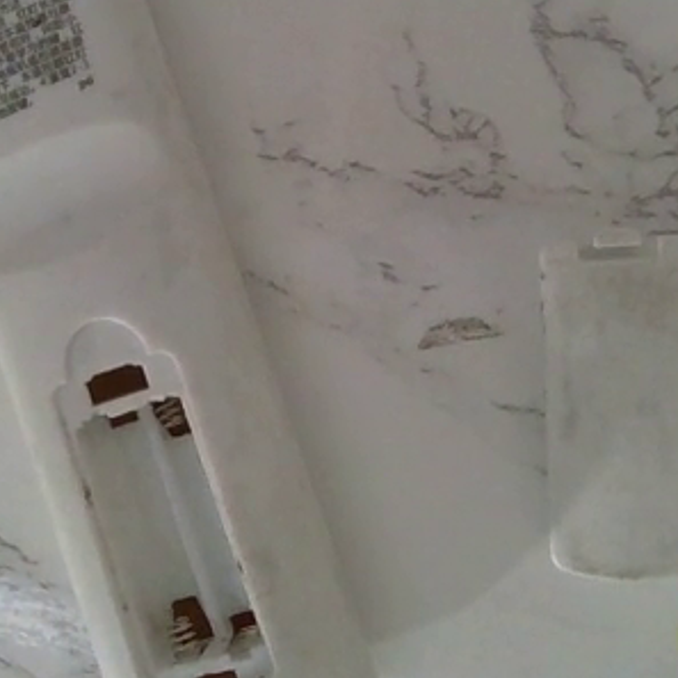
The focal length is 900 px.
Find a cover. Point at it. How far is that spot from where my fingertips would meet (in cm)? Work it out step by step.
Where the fingertips would meet: at (242, 598), depth ≈ 9.3 cm
Cover: at (626, 405), depth ≈ 15.2 cm
Ahead = object depth − fingertip depth = 15.2 − 9.3 = 5.9 cm
Right of the fingertips ≈ 6.6 cm
Down from the fingertips ≈ -1.0 cm
Straight-line distance = √(ahead² + right² + down²) = √(5.9² + 6.6² + (-1.0)²) = 8.9 cm
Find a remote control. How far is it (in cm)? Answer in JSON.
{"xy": [101, 268], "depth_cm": 16.3}
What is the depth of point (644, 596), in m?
0.159
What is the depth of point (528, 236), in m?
0.162
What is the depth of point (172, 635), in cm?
16.6
